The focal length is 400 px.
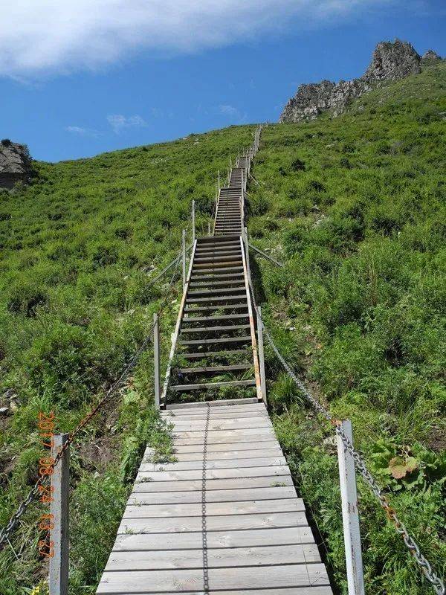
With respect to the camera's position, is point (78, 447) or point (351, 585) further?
point (78, 447)

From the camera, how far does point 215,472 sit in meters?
4.47

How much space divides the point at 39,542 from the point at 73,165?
125 feet

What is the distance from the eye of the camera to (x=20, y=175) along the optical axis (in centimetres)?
2967

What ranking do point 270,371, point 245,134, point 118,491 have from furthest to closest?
point 245,134 > point 270,371 > point 118,491

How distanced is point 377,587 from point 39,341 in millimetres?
6836

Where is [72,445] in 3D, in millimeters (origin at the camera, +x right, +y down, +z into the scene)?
(-2287, 2241, 6102)

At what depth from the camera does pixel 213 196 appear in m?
19.9

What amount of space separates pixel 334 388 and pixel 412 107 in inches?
1452

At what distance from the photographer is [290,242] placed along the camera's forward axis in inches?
508

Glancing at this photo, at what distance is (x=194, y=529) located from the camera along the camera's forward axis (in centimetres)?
362

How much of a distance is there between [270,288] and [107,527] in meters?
7.38

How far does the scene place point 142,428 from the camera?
18.3ft

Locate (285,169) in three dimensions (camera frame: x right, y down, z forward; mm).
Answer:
(3450, -7086, 22328)

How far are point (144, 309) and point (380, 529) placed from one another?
7804 mm

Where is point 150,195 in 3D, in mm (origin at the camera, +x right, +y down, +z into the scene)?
(-3829, -5360, 21219)

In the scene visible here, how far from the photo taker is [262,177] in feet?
74.3

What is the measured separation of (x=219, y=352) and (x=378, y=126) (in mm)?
29356

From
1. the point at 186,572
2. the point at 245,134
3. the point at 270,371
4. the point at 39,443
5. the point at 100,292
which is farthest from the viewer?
the point at 245,134

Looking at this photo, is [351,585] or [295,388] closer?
[351,585]

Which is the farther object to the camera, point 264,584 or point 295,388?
point 295,388

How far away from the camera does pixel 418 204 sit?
561 inches

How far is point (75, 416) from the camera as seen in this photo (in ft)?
21.1
